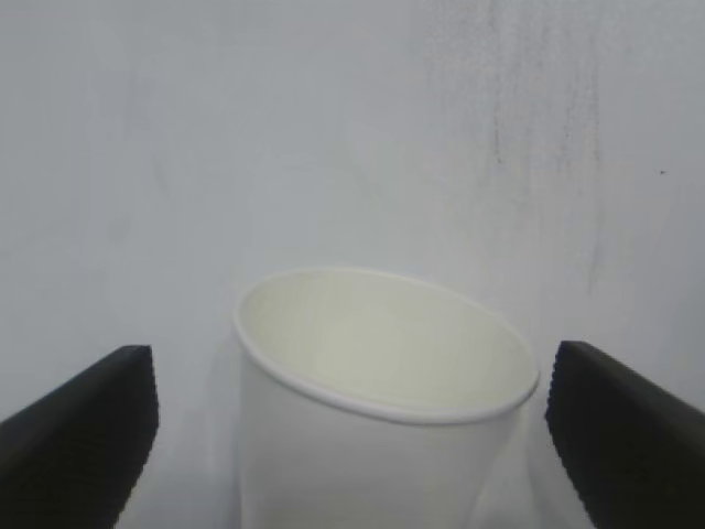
depth at pixel (44, 341) ... 207 mm
estimated depth of pixel (472, 254) ... 167 mm
range to pixel (316, 358) ... 180 mm
camera range to pixel (282, 31) ... 173 mm
Euclidean pixel (316, 358)–pixel (472, 254) ... 58 mm
estimated 3D distance, pixel (44, 341) to pixel (282, 31) ... 138 mm
